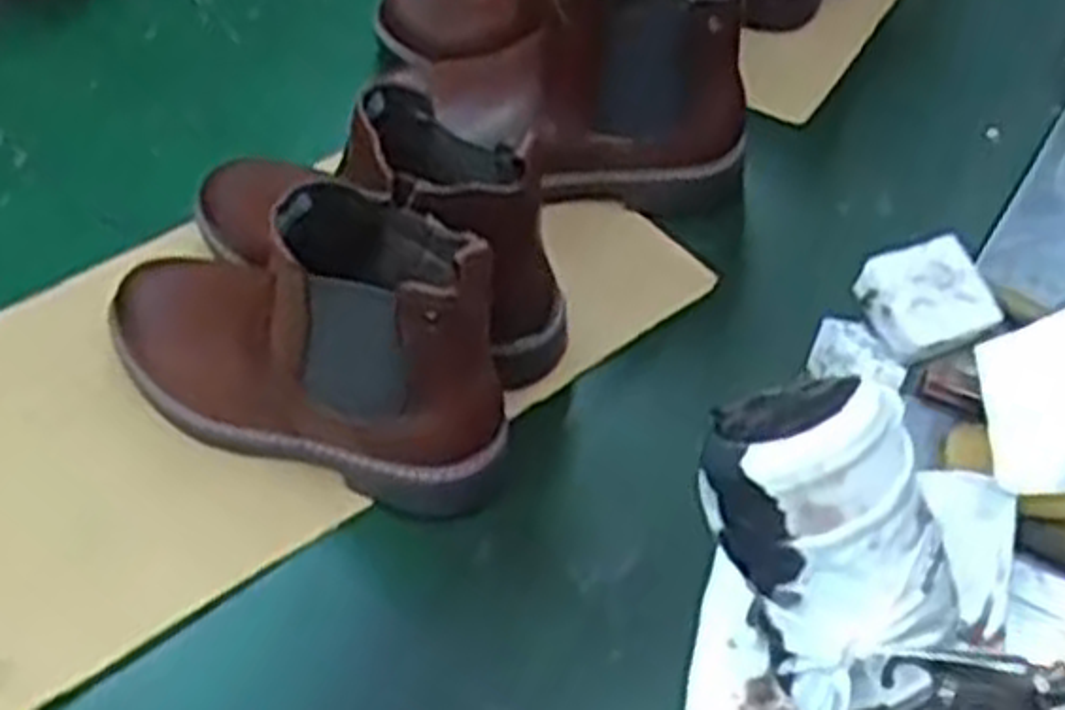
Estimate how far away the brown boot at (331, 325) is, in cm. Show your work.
Opposite edges: (113, 343), (489, 343)
Physical size ≈ 19.3 cm
Size in pixels = 489 - 113 = 376 px
Focal length ≈ 1250 px
Depth = focal length * physical size / size in pixels = 1250 * 19.3 / 376 = 64.2 cm
